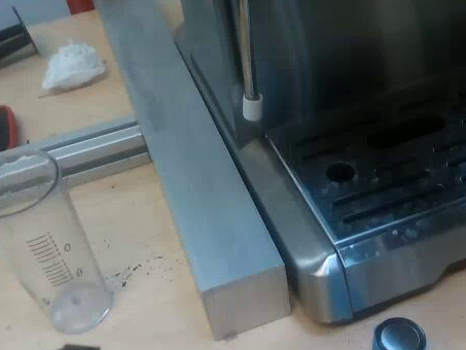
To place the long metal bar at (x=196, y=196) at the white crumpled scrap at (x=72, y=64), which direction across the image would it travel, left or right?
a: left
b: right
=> a
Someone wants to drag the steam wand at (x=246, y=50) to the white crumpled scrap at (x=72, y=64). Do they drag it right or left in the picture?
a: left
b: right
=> a
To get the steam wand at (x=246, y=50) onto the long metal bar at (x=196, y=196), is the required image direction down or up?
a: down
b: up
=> a
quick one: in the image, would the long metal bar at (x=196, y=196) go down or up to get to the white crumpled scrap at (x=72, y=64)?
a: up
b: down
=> a
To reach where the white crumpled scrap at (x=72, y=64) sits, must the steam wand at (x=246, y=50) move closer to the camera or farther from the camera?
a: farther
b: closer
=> a
